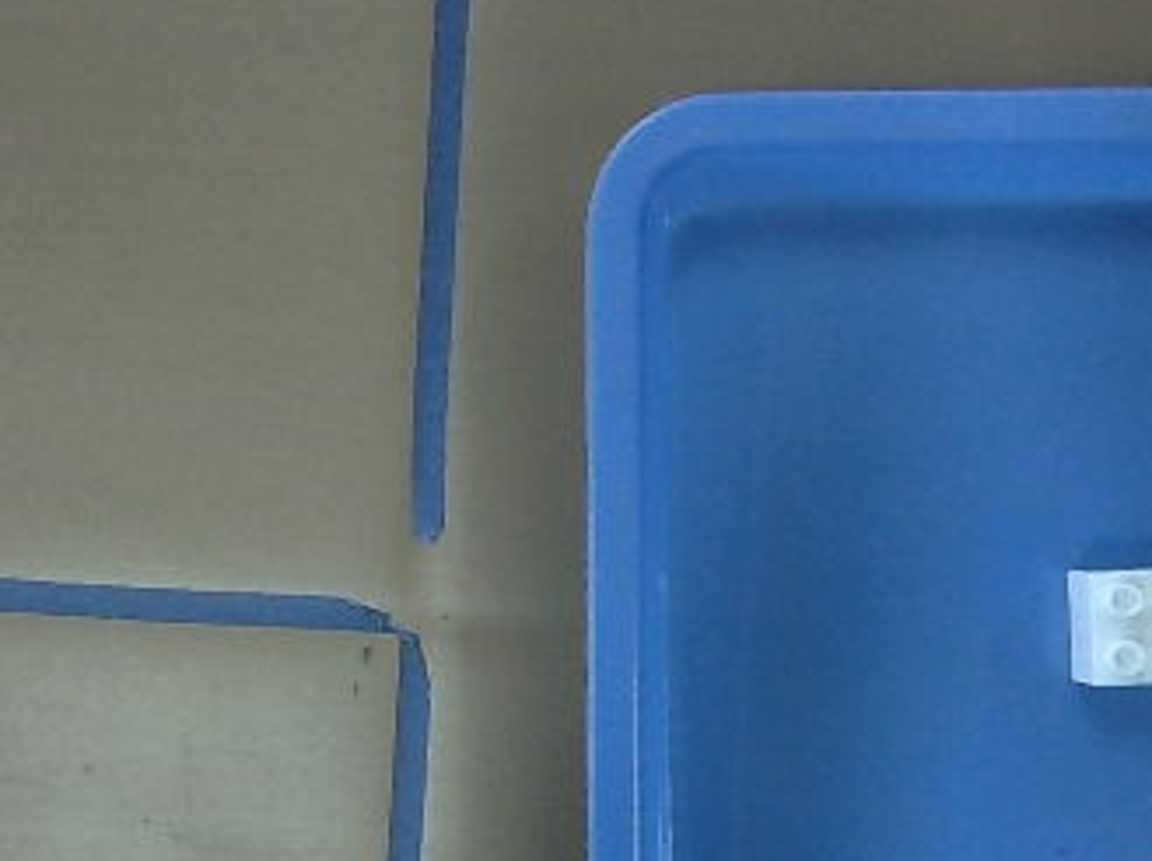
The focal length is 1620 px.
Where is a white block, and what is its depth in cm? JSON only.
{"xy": [1136, 621], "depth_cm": 45.3}
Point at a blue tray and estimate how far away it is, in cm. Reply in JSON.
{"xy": [933, 351], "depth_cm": 47.7}
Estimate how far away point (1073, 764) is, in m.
0.473
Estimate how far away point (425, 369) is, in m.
0.483
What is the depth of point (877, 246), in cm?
47.8
